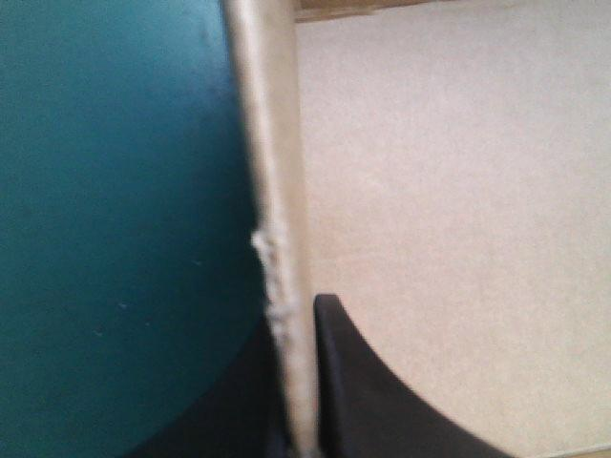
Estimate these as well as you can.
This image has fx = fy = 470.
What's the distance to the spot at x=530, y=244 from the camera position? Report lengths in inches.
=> 6.5 inches.
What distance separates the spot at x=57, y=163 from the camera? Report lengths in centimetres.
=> 15.3 centimetres.
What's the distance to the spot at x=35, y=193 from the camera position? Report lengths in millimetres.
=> 154 millimetres.
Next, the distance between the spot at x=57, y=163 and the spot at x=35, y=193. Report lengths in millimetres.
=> 12 millimetres.
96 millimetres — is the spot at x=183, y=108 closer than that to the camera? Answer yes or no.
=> No.
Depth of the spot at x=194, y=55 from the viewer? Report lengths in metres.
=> 0.151 metres.
